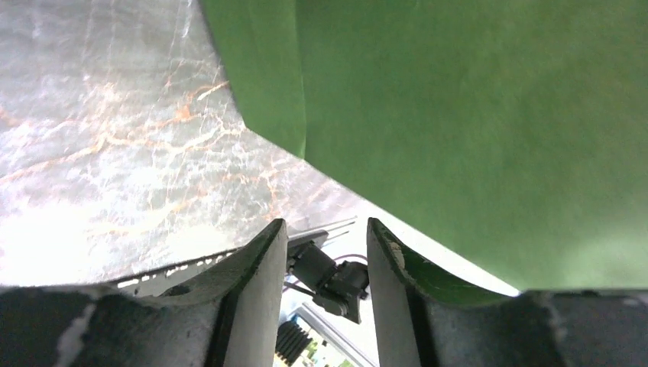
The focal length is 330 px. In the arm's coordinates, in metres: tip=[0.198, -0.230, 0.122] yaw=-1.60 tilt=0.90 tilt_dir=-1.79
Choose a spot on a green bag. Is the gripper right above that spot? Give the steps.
Green bag: at (464, 106)
Spot straight below the gripper: (163, 106)
Gap right in the image ≈ 0.039 m
Gap up in the image ≈ 0.060 m
Image right, in the arm's axes = (cos(yaw), sin(yaw)) = (cos(-1.60), sin(-1.60)) = (-0.029, -1.000)
Image up, in the arm's axes = (-sin(yaw), cos(yaw)) = (1.000, -0.029)
Move = gap right × image right + gap up × image up = 0.039 × (-0.029, -1.000) + 0.060 × (1.000, -0.029) = (0.059, -0.041) m
Goal = tip + move = (0.198, -0.230) + (0.059, -0.041) = (0.257, -0.271) m
Length of the move = √(0.059² + (-0.041)²) = 0.072 m
Lined up (within 0.02 m)? 0.072 ≥ 0.02, so no
